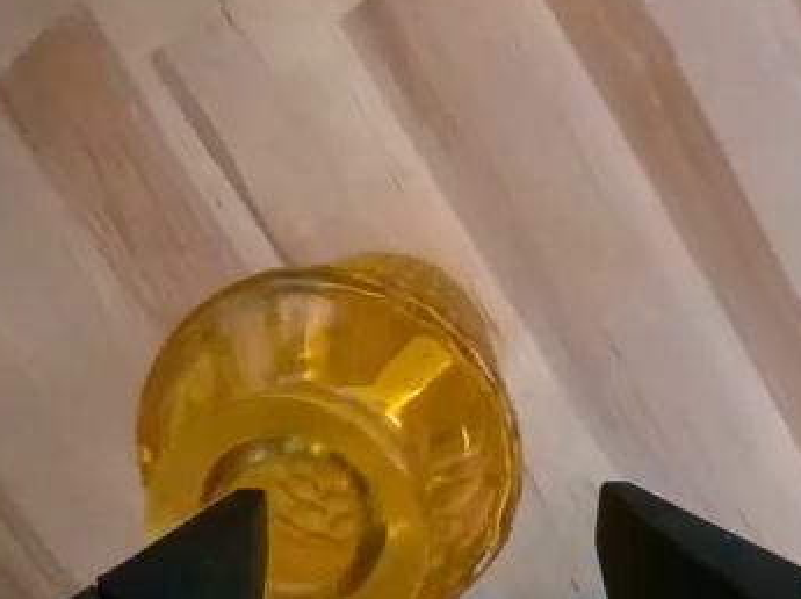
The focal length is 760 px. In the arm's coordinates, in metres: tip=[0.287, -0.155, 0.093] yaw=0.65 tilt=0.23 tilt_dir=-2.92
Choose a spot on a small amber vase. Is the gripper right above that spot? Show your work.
Small amber vase: pixel (326, 398)
Where the gripper would land: (438, 514)
Offset right in the image ≈ -0.017 m
Offset up in the image ≈ 0.016 m
Image right, in the arm's axes = (cos(yaw), sin(yaw)) = (cos(0.65), sin(0.65)) = (0.796, 0.605)
Image up, in the arm's axes = (-sin(yaw), cos(yaw)) = (-0.605, 0.796)
Move = offset right × image right + offset up × image up = -0.017 × (0.796, 0.605) + 0.016 × (-0.605, 0.796) = (-0.023, 0.002) m
New position = tip + move = (0.287, -0.155) + (-0.023, 0.002) = (0.264, -0.153) m
Length of the move = √((-0.023)² + 0.002²) = 0.023 m
Lined up (within 0.02 m)? 0.023 ≥ 0.02, so no
